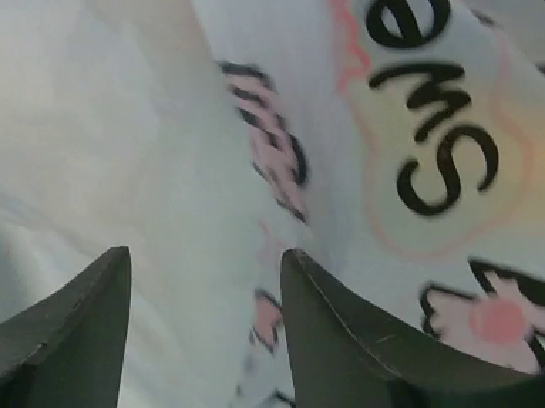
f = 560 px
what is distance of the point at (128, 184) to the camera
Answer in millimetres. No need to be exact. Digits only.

278

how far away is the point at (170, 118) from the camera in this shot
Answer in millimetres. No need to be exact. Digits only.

277

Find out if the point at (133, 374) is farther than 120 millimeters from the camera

Yes.

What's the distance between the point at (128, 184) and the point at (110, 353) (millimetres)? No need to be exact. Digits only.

169

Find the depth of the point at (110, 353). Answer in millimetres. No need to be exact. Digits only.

119

